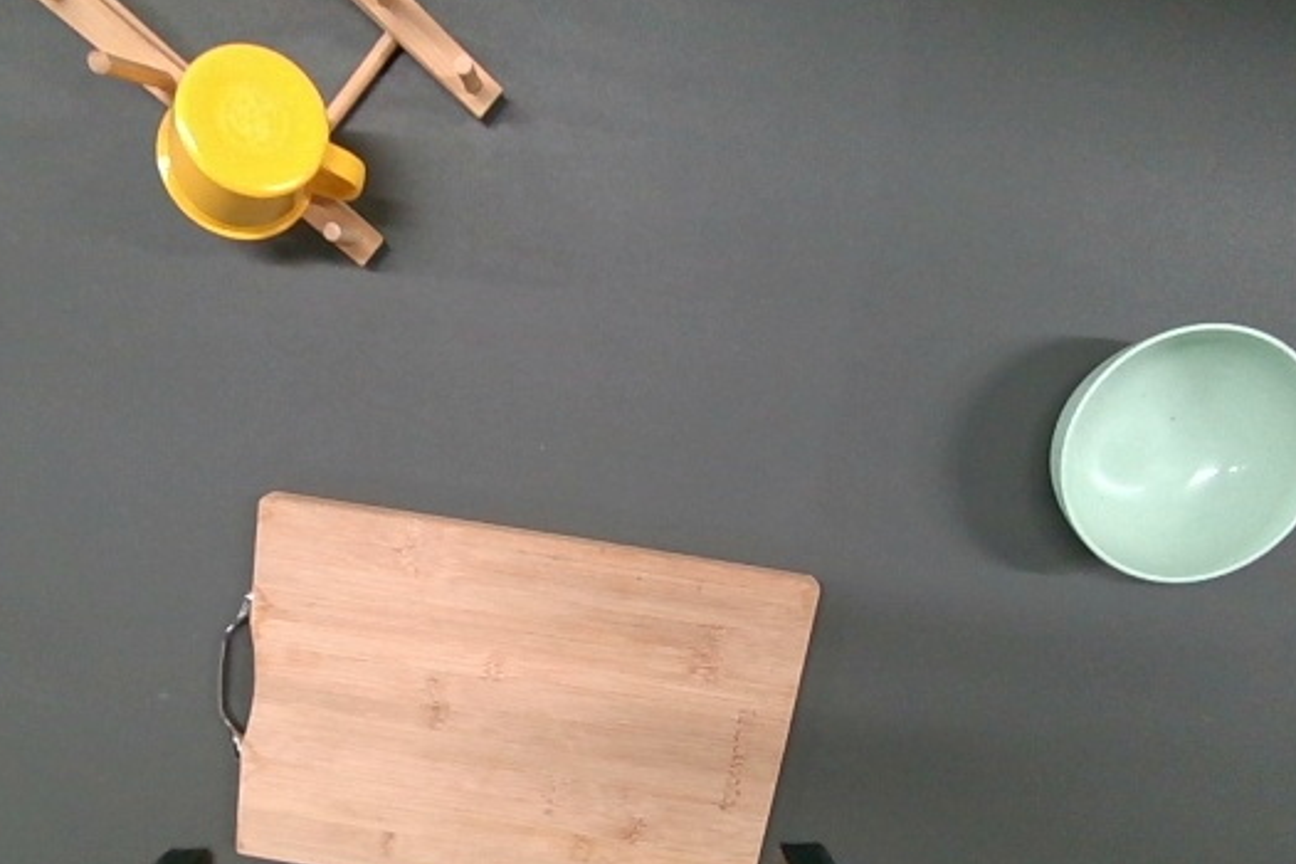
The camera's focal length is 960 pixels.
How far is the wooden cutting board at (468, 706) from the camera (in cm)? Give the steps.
True size ≈ 32.4 cm
Opposite edges: (256, 673), (780, 756)
Size in the image = √((780 - 256)² + (756 - 673)²) = 531 px
Depth = focal length · true size / size in the image = 960 · 32.4 / 531 = 58.6 cm
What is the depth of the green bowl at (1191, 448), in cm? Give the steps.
True size ≈ 12.9 cm
Opposite edges: (1139, 343), (1248, 561)
Size in the image = √((1248 - 1139)² + (561 - 343)²) = 244 px
Depth = focal length · true size / size in the image = 960 · 12.9 / 244 = 50.8 cm
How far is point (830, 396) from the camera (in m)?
0.542
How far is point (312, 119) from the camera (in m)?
0.433
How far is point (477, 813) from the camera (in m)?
0.599
